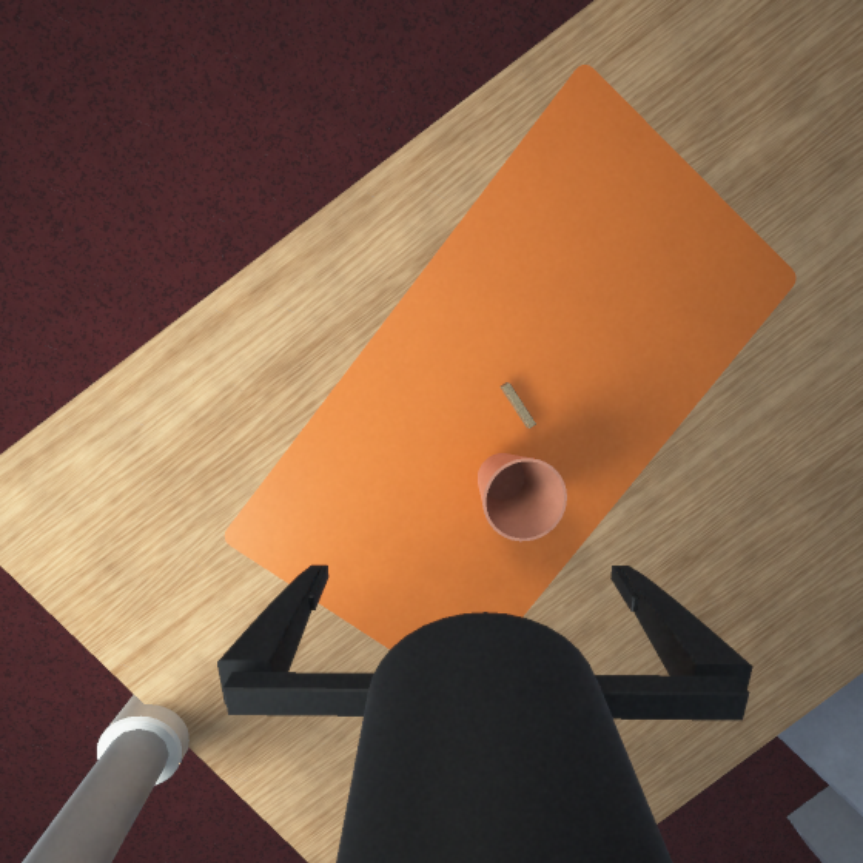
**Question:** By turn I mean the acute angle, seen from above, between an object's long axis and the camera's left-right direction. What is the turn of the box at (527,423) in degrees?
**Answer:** 55

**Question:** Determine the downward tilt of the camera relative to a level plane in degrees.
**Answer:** 80

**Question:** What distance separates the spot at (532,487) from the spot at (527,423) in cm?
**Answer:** 7.1

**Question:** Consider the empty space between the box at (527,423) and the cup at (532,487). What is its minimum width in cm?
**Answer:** 3.3

